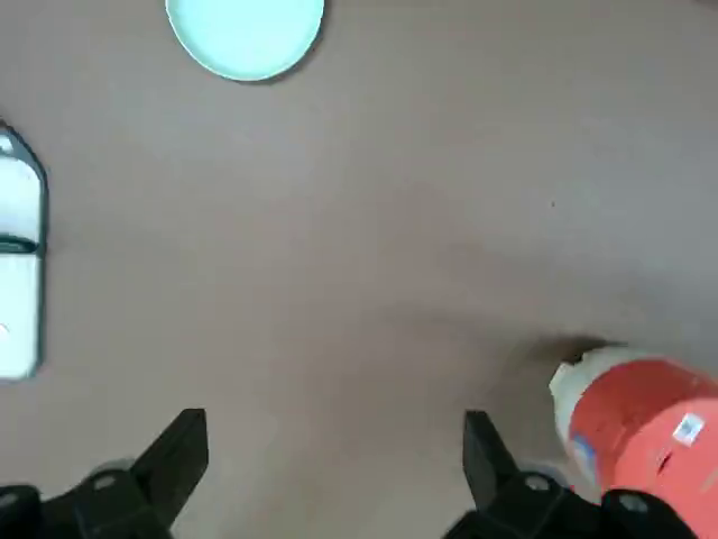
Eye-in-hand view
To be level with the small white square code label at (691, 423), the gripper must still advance 25.6 cm.
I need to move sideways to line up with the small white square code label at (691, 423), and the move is 32.6 cm to the right.
